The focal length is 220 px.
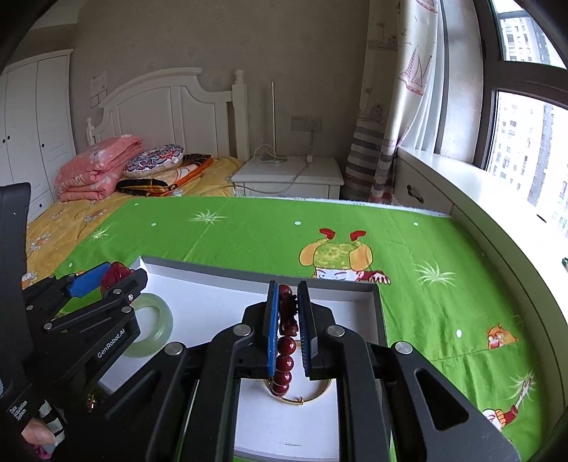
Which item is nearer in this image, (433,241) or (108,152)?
(433,241)

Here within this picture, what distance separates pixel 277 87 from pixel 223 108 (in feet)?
1.150

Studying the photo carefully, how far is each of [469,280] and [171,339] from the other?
39.5 centimetres

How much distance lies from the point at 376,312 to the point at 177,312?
0.209 m

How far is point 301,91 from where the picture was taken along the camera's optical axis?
3.463 ft

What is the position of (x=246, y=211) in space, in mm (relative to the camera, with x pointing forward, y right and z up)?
(399, -72, 43)

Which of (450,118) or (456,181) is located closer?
(456,181)

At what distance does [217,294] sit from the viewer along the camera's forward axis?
23.6cm

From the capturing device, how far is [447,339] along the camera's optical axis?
0.560 ft

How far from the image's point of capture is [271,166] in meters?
1.110

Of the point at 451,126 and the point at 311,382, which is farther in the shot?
the point at 451,126

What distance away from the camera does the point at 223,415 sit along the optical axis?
0.037m

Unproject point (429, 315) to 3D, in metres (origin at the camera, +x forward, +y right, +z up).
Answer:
(0.201, 0.167, -0.093)

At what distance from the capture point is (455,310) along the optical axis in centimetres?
20.0

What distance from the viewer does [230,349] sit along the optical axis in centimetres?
6.2

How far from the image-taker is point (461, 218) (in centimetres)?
36.6

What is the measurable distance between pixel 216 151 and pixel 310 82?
28.39 inches
